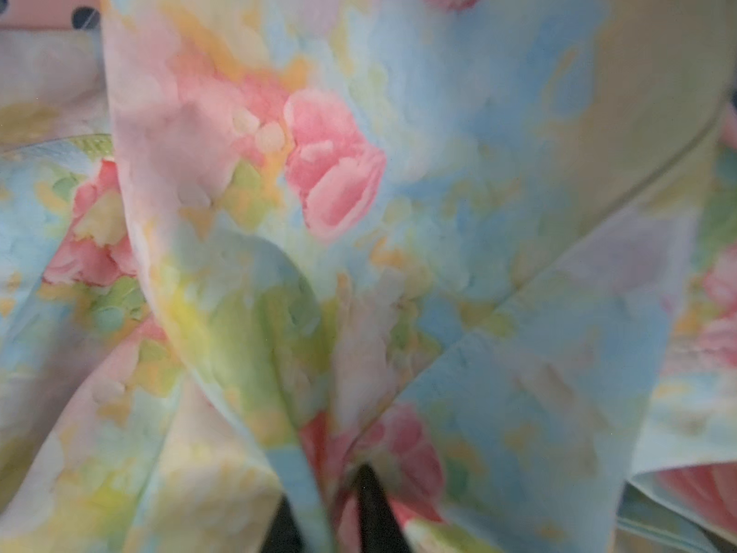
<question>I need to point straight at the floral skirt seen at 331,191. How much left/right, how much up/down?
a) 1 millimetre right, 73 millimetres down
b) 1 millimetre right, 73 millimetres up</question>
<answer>b) 1 millimetre right, 73 millimetres up</answer>
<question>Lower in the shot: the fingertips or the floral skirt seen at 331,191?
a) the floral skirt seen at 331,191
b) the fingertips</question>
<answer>b) the fingertips</answer>
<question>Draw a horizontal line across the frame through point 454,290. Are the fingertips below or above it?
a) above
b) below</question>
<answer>b) below</answer>
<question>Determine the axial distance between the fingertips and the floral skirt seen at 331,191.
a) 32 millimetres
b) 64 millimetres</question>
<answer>a) 32 millimetres</answer>
